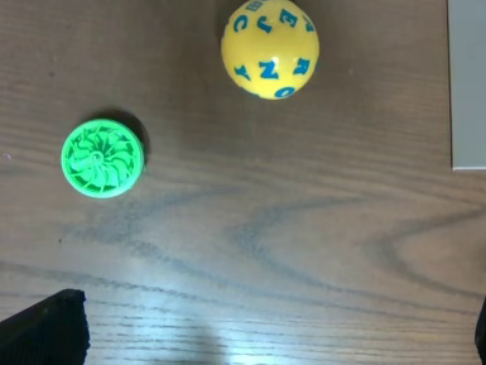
Which of right or left would make the claim 'the green disc isn't on the gripper's ___' a lie, judging by the camera view? -> Left.
Assuming the lens faces north, is the ball west or east of the green disc? -> East.
If paint floods the photo upward from the bottom, does the green disc stay clear of it longer than the ball? -> No.
